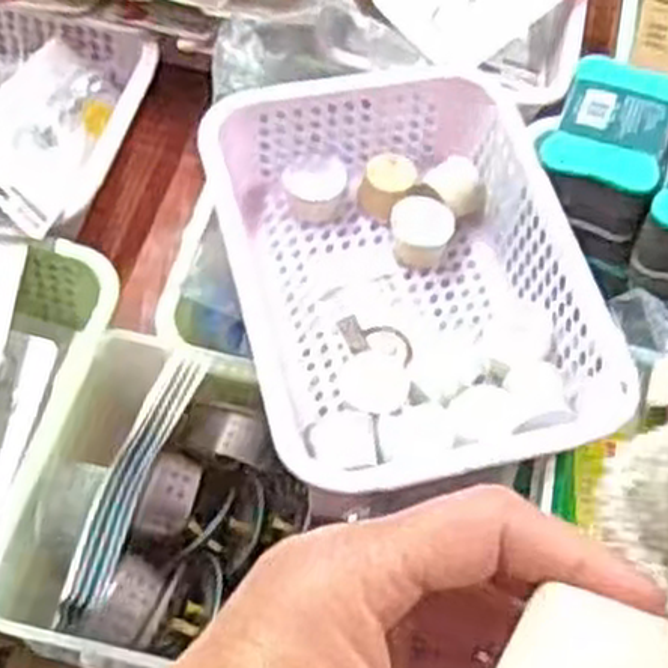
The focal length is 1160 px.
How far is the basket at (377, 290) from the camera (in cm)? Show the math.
Opposite edges: (363, 74), (466, 474)
Actual size ≈ 27.9 cm
Apparent size = √((466 − 363)² + (474 − 74)²) = 413 px
Distance from the camera = focal length × actual size ÷ apparent size = 1160 × 27.9 ÷ 413 = 78.4 cm
